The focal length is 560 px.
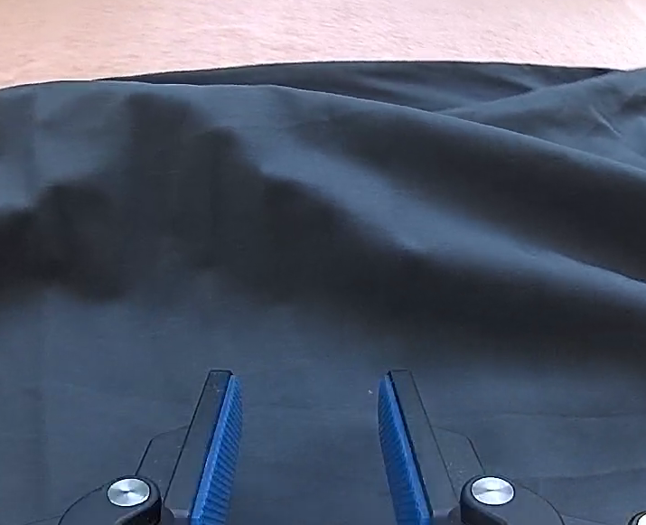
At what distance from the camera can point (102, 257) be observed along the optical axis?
0.452 ft

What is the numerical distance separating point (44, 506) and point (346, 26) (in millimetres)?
226

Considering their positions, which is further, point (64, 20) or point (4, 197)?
point (64, 20)

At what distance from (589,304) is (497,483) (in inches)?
3.16

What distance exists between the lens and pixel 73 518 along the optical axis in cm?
6.8

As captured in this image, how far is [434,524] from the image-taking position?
70 mm

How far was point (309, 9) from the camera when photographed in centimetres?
24.9

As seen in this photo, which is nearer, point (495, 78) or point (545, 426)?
point (545, 426)

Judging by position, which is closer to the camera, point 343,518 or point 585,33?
point 343,518

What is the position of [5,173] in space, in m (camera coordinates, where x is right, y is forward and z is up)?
(-0.091, 0.143, 0.025)

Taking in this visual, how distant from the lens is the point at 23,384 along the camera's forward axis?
0.384ft

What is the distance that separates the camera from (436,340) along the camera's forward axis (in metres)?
0.139

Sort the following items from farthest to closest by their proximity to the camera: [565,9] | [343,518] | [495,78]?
[565,9]
[495,78]
[343,518]

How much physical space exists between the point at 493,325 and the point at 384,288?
3.0cm

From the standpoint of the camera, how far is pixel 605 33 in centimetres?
29.8

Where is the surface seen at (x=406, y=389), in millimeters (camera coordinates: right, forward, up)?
(16, 107, -25)

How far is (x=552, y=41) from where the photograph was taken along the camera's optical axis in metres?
0.272

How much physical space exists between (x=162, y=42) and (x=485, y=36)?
0.157m

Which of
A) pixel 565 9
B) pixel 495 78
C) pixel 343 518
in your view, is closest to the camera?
pixel 343 518

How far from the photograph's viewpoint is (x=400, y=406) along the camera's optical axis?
0.102m

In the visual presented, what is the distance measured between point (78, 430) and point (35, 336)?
28 mm

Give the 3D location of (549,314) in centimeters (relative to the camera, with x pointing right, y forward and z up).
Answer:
(5.9, 13.9, -1.4)

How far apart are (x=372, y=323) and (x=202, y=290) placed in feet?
0.140
